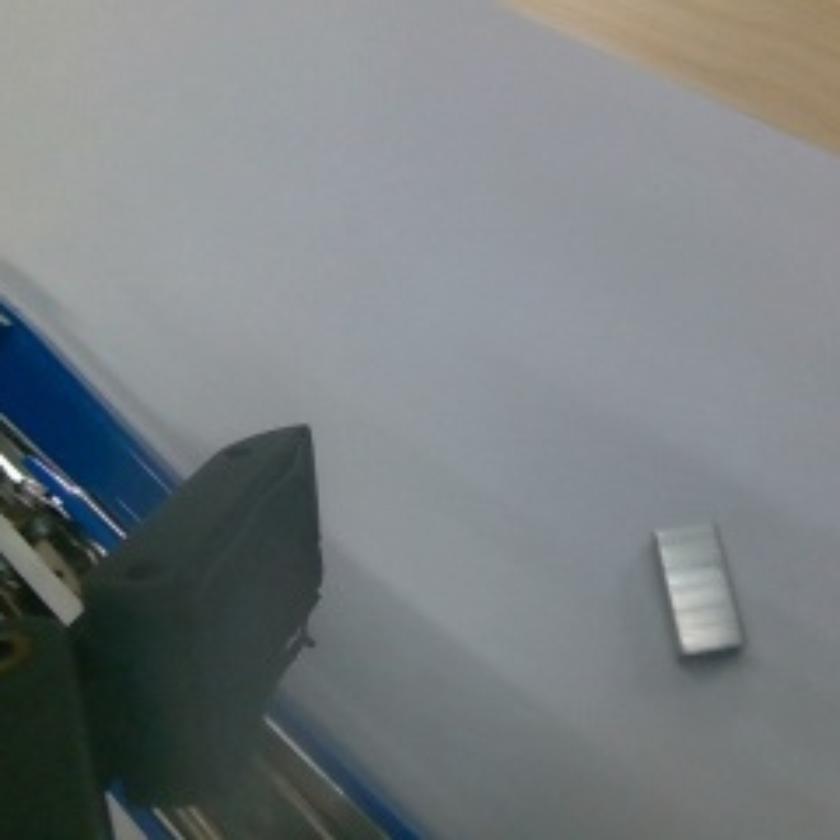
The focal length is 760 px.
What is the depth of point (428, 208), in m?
0.200
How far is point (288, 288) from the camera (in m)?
0.192
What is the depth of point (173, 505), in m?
0.076
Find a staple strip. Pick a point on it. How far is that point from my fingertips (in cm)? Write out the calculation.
Where the fingertips would meet: at (587, 463), depth: about 11.2 cm
Staple strip: at (698, 589), depth: about 14.5 cm
Forward = object depth - fingertip depth = 14.5 - 11.2 = 3.3 cm
Right of the fingertips: about 2.4 cm
Down from the fingertips: about 2.6 cm
Distance = sqrt(forward^2 + right^2 + down^2) = sqrt(3.3^2 + 2.4^2 + 2.6^2) = 4.8 cm
